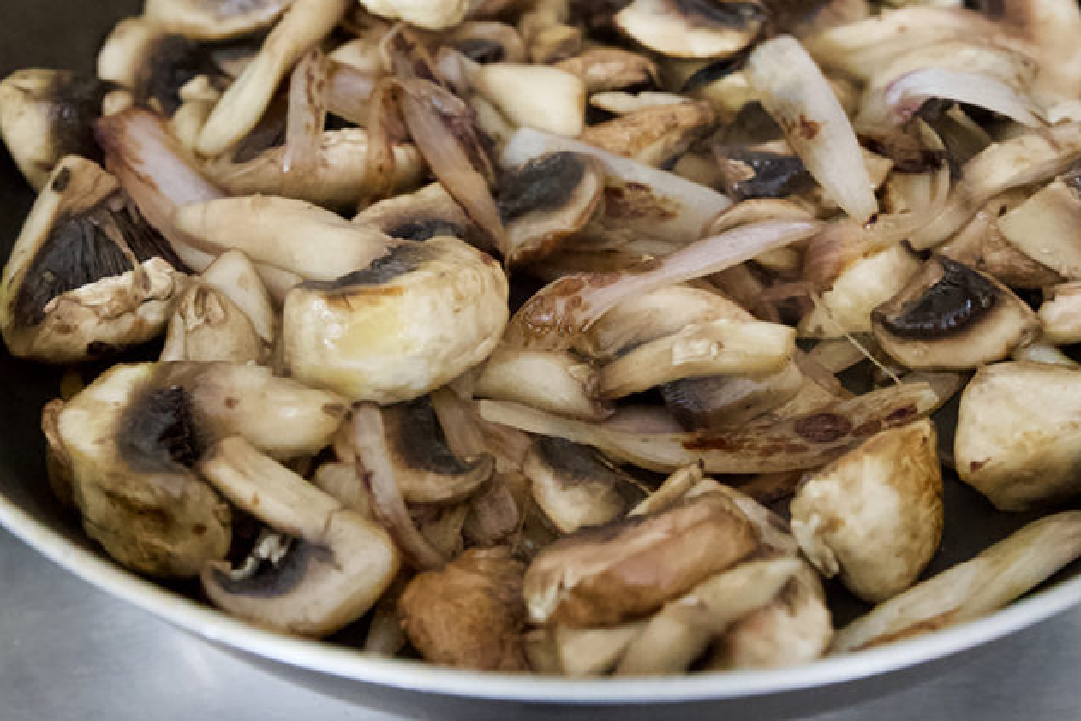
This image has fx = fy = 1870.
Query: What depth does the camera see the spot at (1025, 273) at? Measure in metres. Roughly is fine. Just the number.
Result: 0.38
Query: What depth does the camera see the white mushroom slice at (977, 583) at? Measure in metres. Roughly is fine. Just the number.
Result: 0.32
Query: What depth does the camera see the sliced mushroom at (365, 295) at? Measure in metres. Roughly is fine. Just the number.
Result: 0.33
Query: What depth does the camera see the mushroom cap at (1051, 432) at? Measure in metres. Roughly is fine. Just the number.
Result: 0.33
